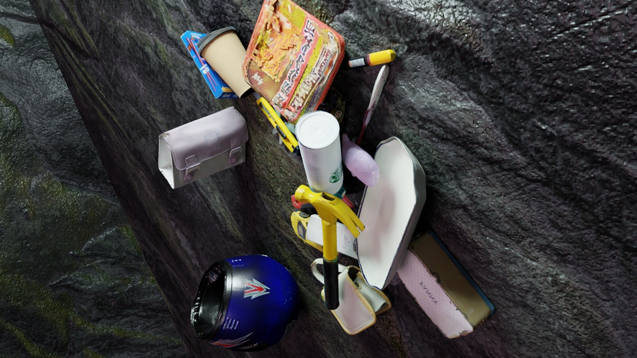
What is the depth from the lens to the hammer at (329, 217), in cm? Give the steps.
Edge pixels: (302, 184), (337, 308)
Real size parallel to the image plane ~ 24.2 cm
Size in pixels = sqrt((337 - 302)**2 + (308 - 184)**2) = 129 px
Focal length ~ 460 px
Distance = focal length * real size / size in pixels = 460 * 24.2 / 129 = 86.3 cm
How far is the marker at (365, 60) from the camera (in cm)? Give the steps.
Edge pixels: (341, 65), (396, 54)
Real size parallel to the image plane ~ 8.6 cm
Size in pixels = sqrt((396 - 341)**2 + (65 - 54)**2) = 56 px
Distance = focal length * real size / size in pixels = 460 * 8.6 / 56 = 70.6 cm
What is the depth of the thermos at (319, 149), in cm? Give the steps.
Edge pixels: (316, 110), (322, 192)
Real size parallel to the image plane ~ 13.9 cm
Size in pixels = sqrt((322 - 316)**2 + (192 - 110)**2) = 82 px
Distance = focal length * real size / size in pixels = 460 * 13.9 / 82 = 78.0 cm
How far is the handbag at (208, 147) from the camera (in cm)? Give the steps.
Edge pixels: (158, 164), (247, 130)
Real size parallel to the image plane ~ 22.7 cm
Size in pixels = sqrt((247 - 158)**2 + (164 - 130)**2) = 95 px
Distance = focal length * real size / size in pixels = 460 * 22.7 / 95 = 109.9 cm
